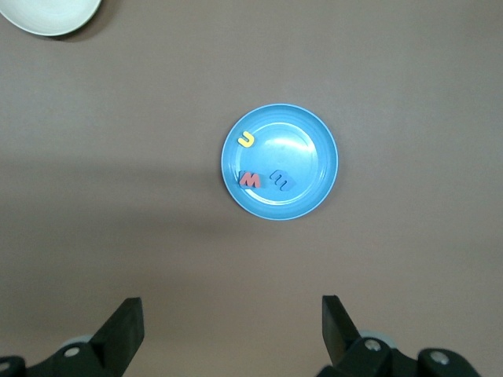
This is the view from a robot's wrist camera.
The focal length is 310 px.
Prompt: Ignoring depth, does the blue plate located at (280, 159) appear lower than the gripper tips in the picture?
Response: no

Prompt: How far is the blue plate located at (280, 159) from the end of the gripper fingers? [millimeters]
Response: 388 mm

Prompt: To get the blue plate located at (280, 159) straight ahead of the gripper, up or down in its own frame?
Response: up

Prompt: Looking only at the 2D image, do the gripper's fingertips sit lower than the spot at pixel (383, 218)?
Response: yes

